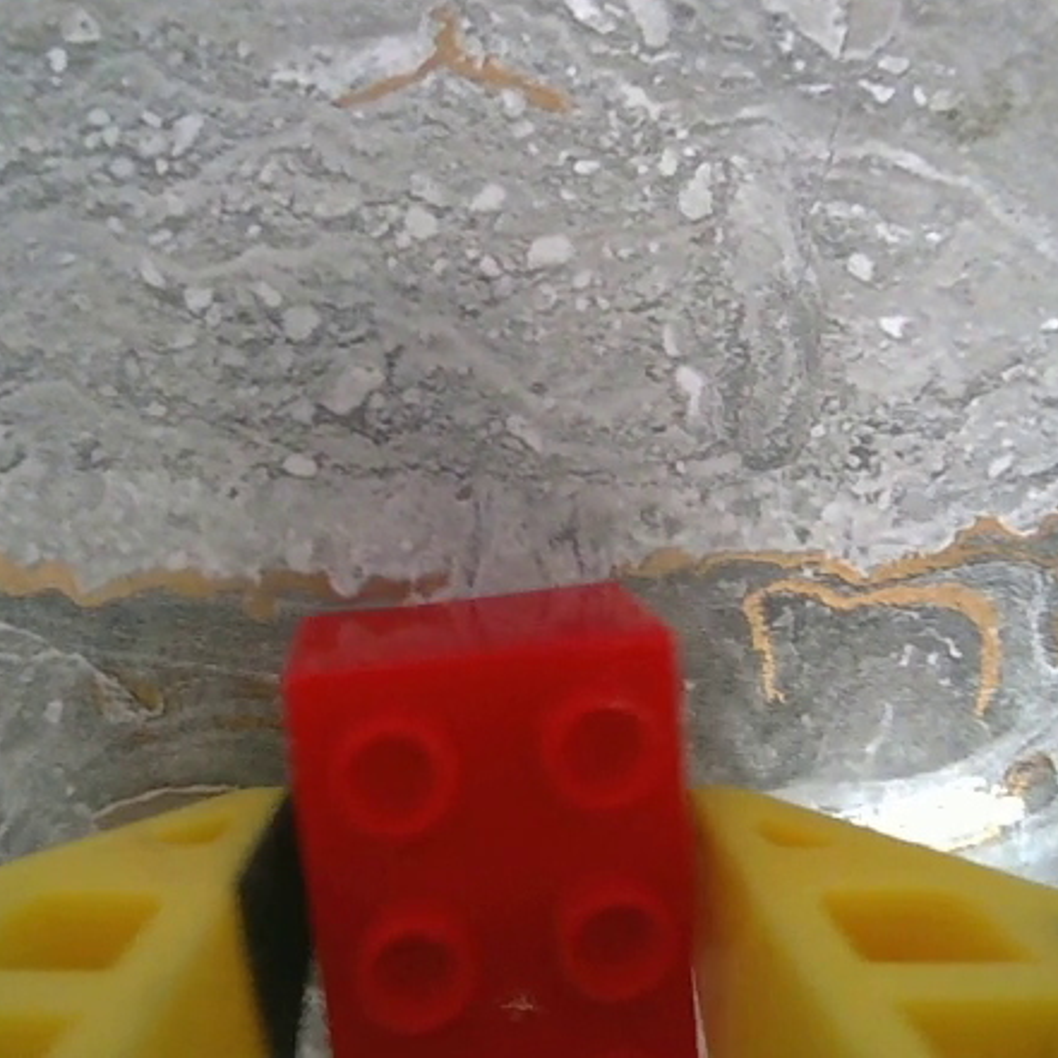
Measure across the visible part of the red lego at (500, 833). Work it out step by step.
True span ~ 3.2 cm
Edge pixels: (302, 852), (689, 816)
Span in pixels = sqrt((689 - 302)**2 + (852 - 816)**2) = 389 px
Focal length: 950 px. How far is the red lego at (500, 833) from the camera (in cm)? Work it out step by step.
Depth = focal length * true span / span in pixels = 950 * 3.2 / 389 = 7.8 cm
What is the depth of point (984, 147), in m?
0.094
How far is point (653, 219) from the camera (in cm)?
9.1
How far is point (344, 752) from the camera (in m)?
0.074
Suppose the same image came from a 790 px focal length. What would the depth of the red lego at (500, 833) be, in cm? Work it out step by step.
Depth = focal length * true span / span in pixels = 790 * 3.2 / 389 = 6.5 cm
